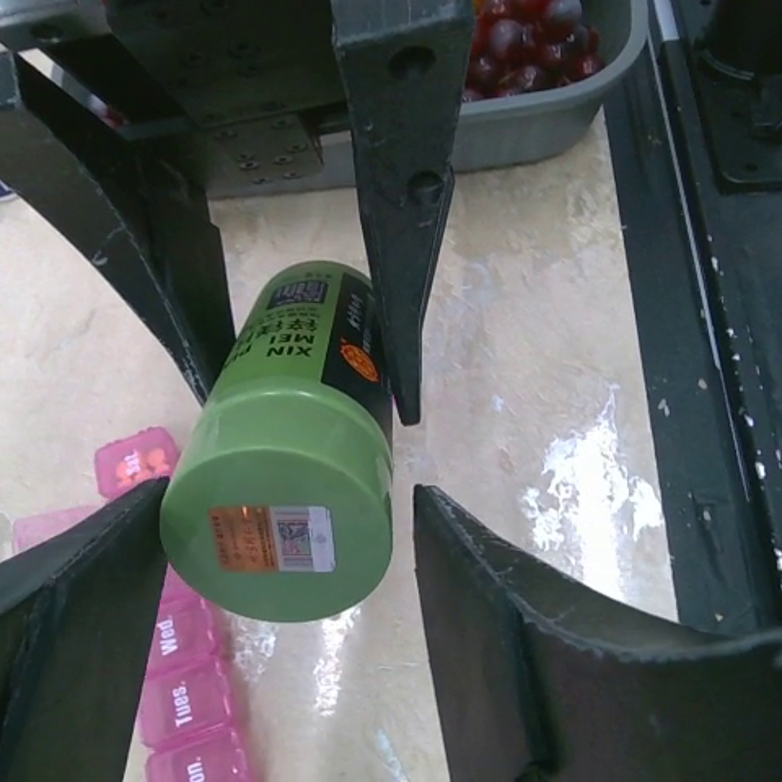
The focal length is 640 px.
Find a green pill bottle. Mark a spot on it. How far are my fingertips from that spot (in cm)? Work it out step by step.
Where the fingertips would meet: pixel (291, 501), depth: about 14.8 cm
Green pill bottle: pixel (277, 500), depth: about 12.6 cm
Forward = object depth - fingertip depth = 12.6 - 14.8 = -2.2 cm
Right of the fingertips: about -0.1 cm
Down from the fingertips: about -0.4 cm
Distance = sqrt(forward^2 + right^2 + down^2) = sqrt((-2.2)^2 + (-0.1)^2 + (-0.4)^2) = 2.2 cm
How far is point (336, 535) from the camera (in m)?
0.129
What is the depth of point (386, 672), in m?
0.273
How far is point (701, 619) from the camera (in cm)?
27.3
